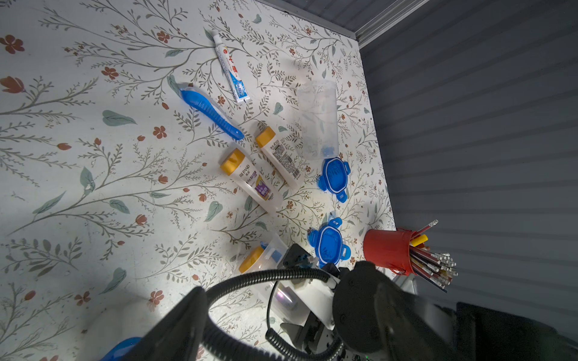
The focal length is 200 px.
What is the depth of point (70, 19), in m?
0.23
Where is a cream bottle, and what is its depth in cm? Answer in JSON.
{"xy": [237, 166], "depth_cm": 31.1}
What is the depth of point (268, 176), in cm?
37.3
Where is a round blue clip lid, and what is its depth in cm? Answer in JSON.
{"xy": [334, 178], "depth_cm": 49.0}
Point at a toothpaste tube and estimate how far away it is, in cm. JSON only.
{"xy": [237, 87], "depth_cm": 34.2}
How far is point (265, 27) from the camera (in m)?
0.41
